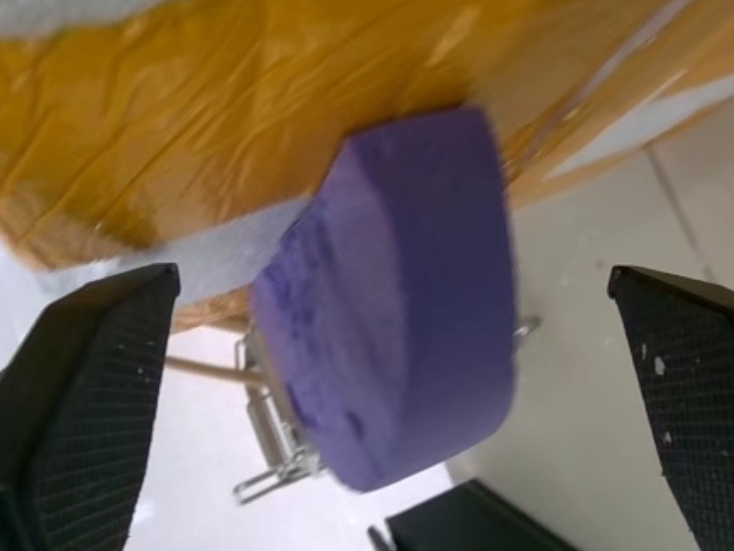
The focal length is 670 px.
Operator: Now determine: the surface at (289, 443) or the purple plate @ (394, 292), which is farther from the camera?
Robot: My answer is the surface at (289, 443).
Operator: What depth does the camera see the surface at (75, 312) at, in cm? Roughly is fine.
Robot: About 7 cm.
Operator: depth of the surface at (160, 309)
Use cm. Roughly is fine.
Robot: About 9 cm.
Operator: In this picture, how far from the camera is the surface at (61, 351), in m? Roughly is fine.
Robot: 0.07 m or so.
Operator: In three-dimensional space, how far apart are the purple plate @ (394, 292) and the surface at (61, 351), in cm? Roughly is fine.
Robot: Estimated: 4 cm.
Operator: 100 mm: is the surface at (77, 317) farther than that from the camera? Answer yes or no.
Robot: no
